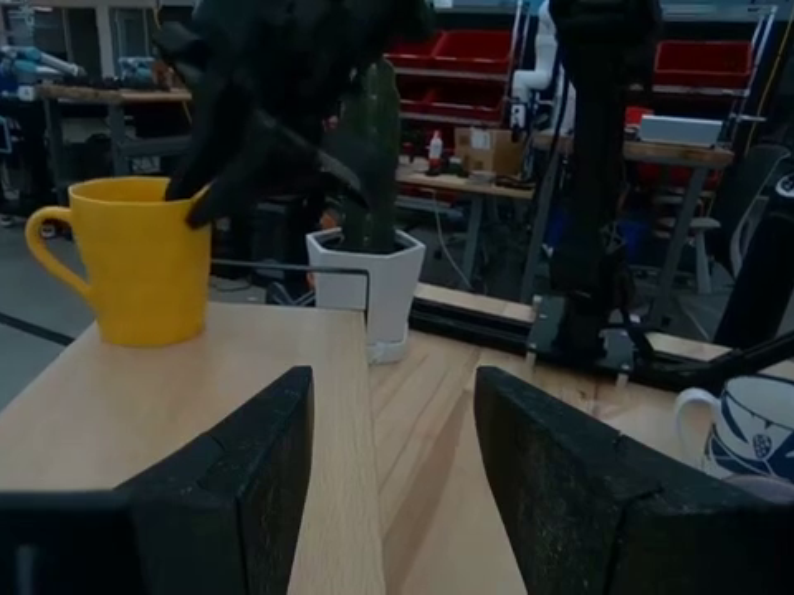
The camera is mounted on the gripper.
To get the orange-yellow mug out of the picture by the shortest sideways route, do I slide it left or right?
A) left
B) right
A

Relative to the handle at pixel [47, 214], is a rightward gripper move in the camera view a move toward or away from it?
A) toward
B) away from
B

